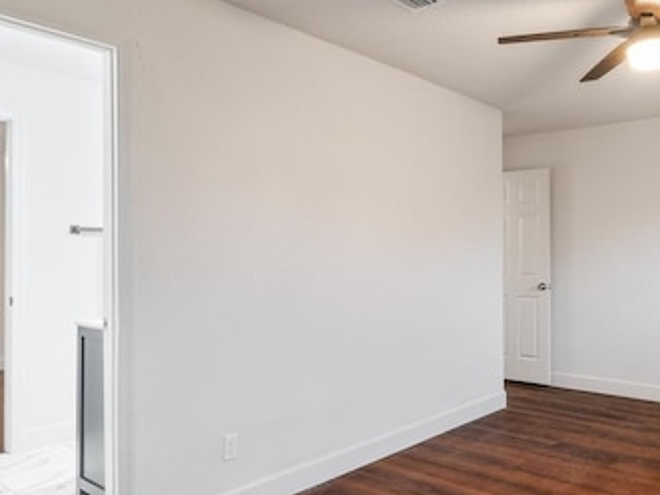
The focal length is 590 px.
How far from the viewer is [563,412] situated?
446 centimetres

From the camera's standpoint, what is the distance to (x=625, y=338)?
482 cm

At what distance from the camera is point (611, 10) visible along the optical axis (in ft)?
8.72

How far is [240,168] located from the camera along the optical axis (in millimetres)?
3026

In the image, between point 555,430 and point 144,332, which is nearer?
point 144,332

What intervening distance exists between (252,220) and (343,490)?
1531 millimetres

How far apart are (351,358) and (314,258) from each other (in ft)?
2.21

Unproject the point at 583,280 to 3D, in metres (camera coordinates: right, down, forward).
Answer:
(2.35, 0.31, 5.12)

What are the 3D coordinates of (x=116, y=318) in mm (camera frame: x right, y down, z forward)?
(-847, 293, 2641)

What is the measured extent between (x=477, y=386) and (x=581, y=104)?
2368 millimetres

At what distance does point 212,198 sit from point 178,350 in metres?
0.71

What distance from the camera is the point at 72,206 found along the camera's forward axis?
4.56 m

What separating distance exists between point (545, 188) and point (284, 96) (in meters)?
3.05

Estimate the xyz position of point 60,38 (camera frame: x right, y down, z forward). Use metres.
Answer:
(-1.02, -0.82, 2.57)

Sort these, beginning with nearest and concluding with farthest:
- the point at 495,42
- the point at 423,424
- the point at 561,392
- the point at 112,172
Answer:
the point at 112,172 → the point at 495,42 → the point at 423,424 → the point at 561,392

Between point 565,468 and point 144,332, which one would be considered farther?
point 565,468

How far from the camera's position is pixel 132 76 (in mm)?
2689

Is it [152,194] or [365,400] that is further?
[365,400]

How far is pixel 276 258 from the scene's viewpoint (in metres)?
3.18

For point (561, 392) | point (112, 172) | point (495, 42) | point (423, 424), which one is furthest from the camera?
point (561, 392)

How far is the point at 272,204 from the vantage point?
316cm

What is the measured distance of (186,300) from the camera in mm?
2835

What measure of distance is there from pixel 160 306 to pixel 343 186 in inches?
49.7
